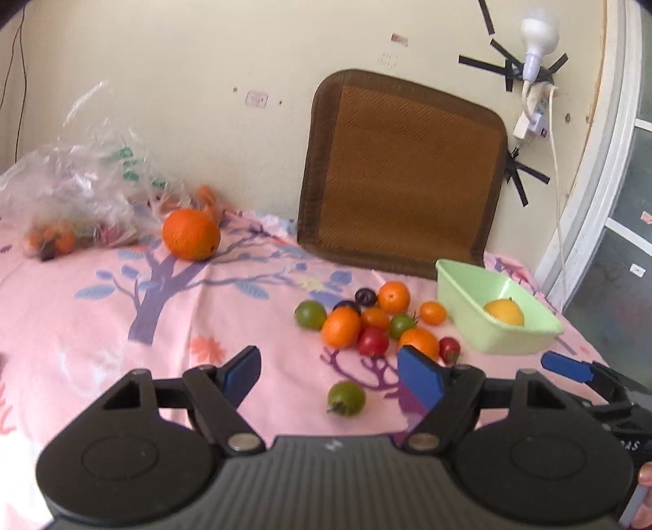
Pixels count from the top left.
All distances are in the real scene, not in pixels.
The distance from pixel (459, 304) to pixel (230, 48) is 20.2 in.
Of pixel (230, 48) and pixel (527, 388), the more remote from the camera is pixel (230, 48).
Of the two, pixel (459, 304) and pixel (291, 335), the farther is pixel (459, 304).
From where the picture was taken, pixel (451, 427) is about 2.5 in away.
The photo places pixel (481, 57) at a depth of 16.2 in.
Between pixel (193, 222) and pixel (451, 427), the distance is 13.4 in.
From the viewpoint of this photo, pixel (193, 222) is 12.8 in away.
